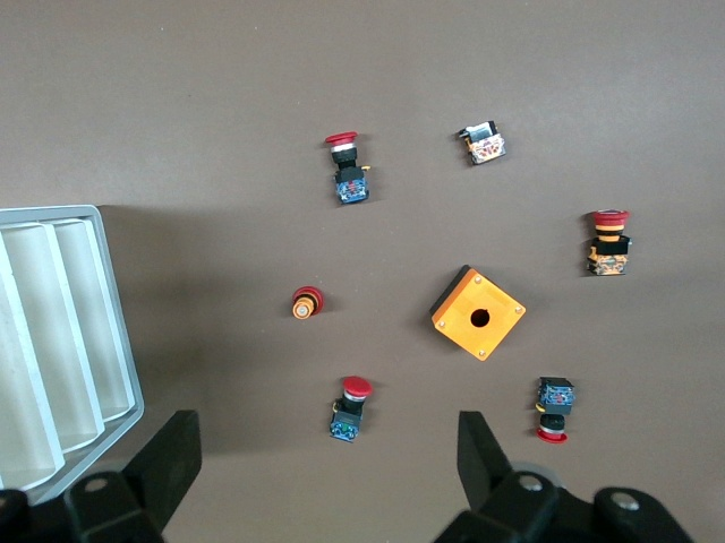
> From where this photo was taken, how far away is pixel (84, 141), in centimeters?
52.2cm.
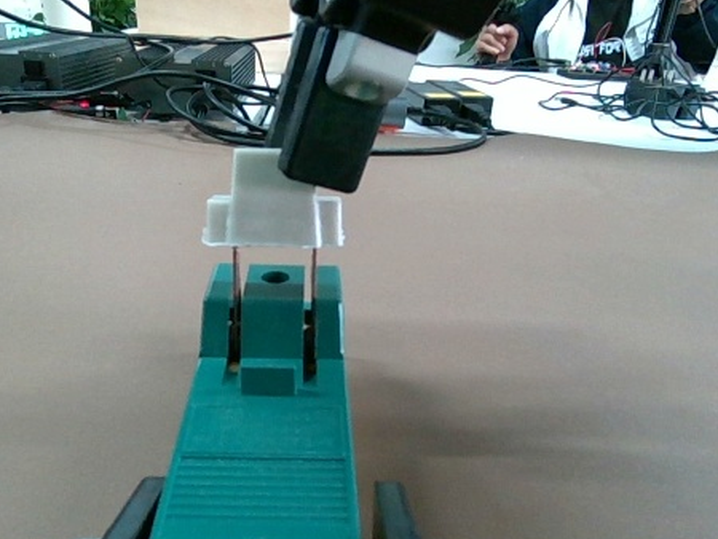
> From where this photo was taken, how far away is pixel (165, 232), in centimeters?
34.6cm.
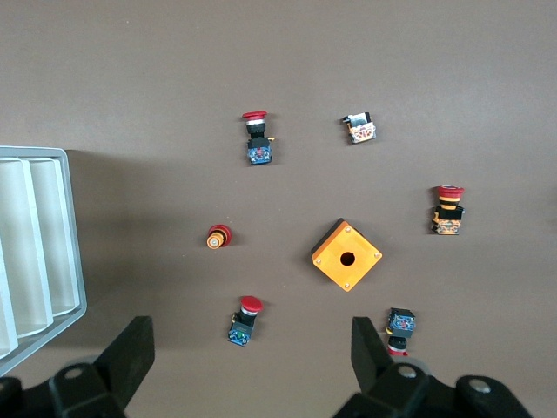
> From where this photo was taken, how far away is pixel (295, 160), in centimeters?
53.4cm.
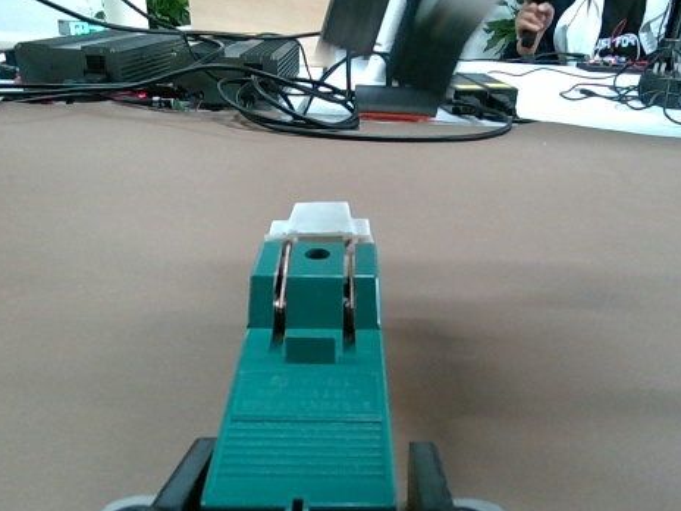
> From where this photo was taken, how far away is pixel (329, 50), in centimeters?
23.4cm.
